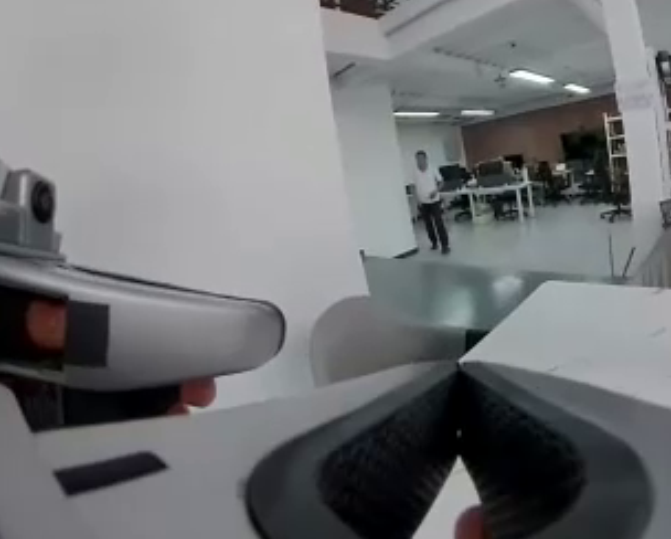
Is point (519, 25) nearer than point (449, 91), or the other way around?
point (519, 25)

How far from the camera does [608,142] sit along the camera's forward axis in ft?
13.19

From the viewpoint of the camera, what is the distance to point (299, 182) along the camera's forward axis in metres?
1.28

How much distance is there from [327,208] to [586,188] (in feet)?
18.43

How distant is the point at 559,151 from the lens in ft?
16.27

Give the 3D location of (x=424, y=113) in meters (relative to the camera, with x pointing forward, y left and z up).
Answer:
(5.231, -1.434, 2.685)

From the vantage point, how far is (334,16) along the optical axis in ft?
9.55

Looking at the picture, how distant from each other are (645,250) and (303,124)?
7.792ft

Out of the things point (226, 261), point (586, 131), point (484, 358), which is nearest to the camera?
point (484, 358)

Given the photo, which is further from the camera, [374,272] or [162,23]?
[374,272]

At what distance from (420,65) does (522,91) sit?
8.036 feet

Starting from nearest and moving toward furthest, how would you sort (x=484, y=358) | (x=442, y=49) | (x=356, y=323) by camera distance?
(x=484, y=358), (x=356, y=323), (x=442, y=49)

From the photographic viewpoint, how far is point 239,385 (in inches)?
44.51

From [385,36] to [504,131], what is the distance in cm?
357.6

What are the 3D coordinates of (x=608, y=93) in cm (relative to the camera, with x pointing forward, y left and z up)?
(378.2, -439.9, 288.2)

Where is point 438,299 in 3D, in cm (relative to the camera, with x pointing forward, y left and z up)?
(309.8, -94.7, -30.3)

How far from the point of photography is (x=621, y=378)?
15.18 inches

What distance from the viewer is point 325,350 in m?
0.80

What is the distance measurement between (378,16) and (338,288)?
11.573 ft

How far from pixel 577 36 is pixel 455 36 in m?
1.93

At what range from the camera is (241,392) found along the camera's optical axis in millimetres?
1123

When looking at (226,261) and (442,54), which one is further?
(442,54)

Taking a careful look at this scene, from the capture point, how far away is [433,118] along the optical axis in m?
5.50
